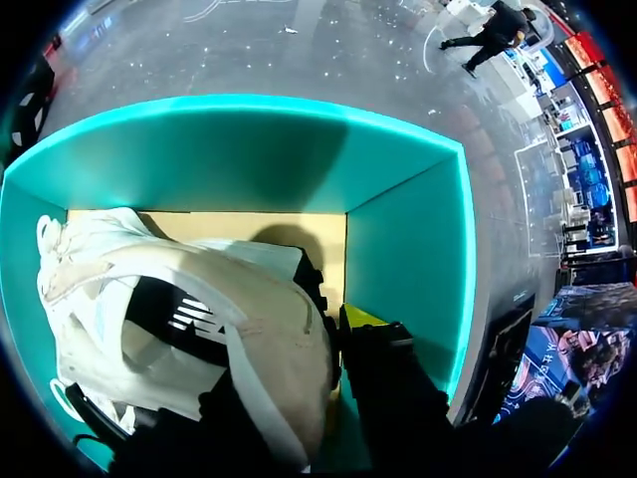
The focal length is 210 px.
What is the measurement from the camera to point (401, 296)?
0.354 ft

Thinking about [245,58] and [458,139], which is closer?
[245,58]

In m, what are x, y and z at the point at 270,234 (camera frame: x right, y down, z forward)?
(-0.044, 0.004, 0.179)

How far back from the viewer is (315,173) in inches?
3.97

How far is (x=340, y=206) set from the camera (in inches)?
6.51

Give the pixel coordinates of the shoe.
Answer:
(199, 299)

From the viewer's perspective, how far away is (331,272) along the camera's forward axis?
0.191m

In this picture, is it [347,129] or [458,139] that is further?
[458,139]

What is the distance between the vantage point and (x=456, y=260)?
7.3cm

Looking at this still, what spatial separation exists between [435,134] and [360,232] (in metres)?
0.105

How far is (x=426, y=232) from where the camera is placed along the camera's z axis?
3.64 inches

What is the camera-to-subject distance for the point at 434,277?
8.5 centimetres

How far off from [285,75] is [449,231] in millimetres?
255

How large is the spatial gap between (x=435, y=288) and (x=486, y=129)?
46.7cm

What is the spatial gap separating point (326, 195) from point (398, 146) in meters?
0.069

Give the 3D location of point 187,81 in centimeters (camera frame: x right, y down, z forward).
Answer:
(-16.9, -18.8, 17.7)

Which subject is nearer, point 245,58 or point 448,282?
point 448,282

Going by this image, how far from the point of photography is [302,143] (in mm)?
73
